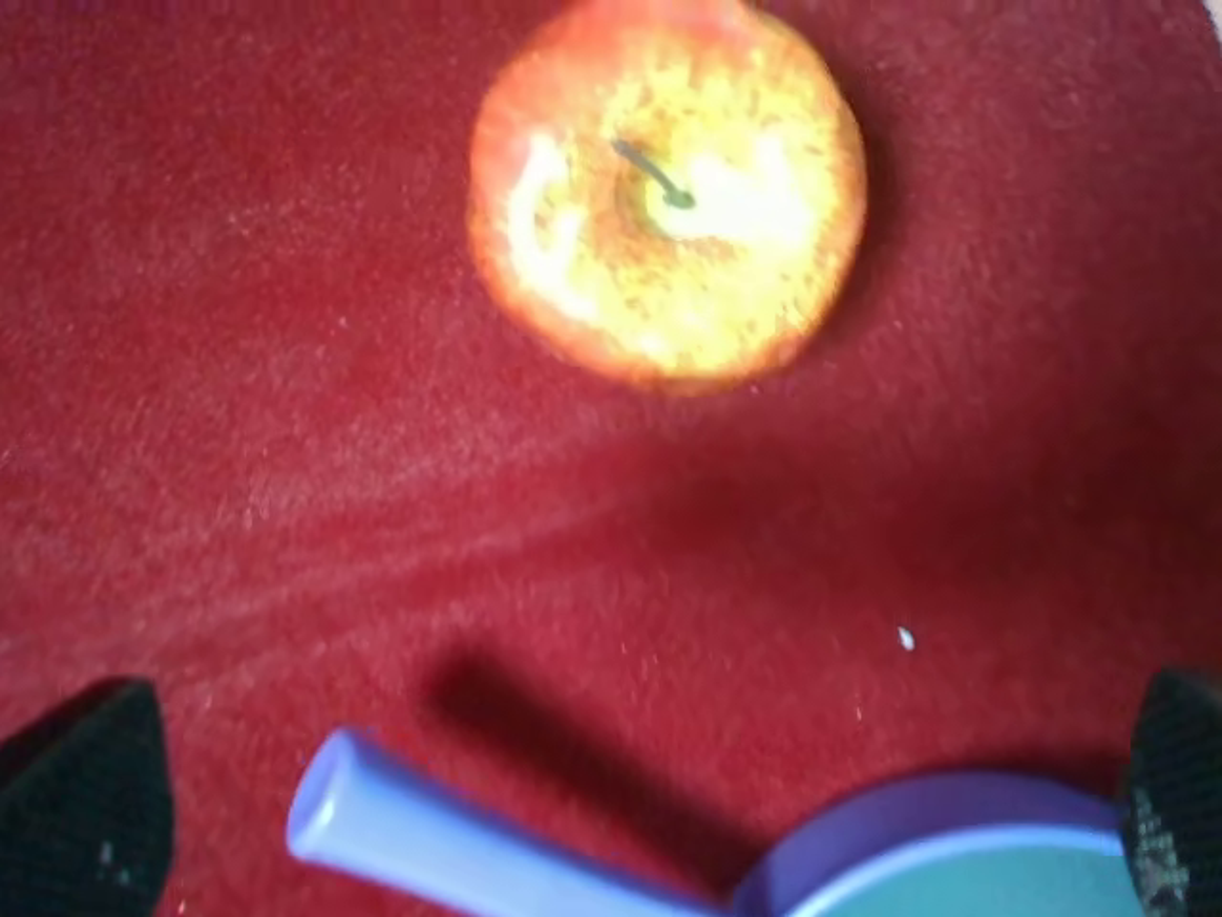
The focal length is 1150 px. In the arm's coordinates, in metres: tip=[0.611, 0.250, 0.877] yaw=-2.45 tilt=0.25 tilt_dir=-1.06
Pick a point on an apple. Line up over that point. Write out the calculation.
Apple: pixel (669, 191)
Spot straight below the gripper: (605, 496)
Offset right in the picture ≈ 0.010 m
Offset up in the picture ≈ 0.063 m
Picture right, in the arm's axes = (cos(yaw), sin(yaw)) = (cos(-2.45), sin(-2.45)) = (-0.770, -0.638)
Picture up, in the arm's axes = (-sin(yaw), cos(yaw)) = (0.638, -0.770)
Move = offset right × picture right + offset up × picture up = 0.010 × (-0.770, -0.638) + 0.063 × (0.638, -0.770) = (0.032, -0.055) m
Goal = tip + move = (0.611, 0.250) + (0.032, -0.055) = (0.643, 0.195) m
Distance to move = √(0.032² + (-0.055)²) = 0.064 m
Lined up before moving (within 0.02 m)? 0.064 ≥ 0.02, so no
